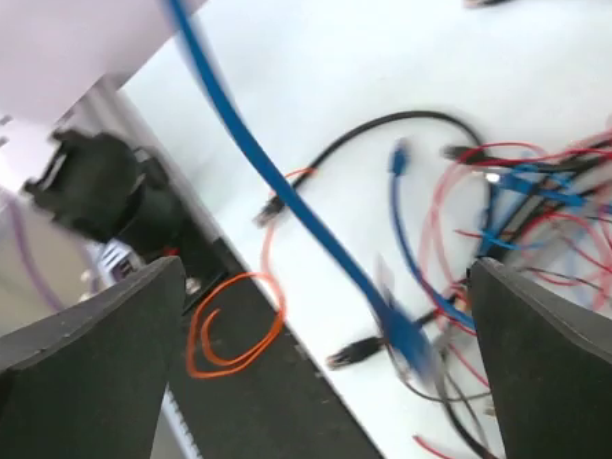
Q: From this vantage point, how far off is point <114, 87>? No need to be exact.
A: approximately 72 cm
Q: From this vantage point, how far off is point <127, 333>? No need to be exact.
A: approximately 11 cm
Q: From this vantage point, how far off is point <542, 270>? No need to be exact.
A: approximately 36 cm
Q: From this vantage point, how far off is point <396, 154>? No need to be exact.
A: approximately 46 cm
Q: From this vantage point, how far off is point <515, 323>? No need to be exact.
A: approximately 11 cm
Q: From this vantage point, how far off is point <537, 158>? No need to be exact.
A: approximately 40 cm
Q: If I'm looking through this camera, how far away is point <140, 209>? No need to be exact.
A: approximately 49 cm
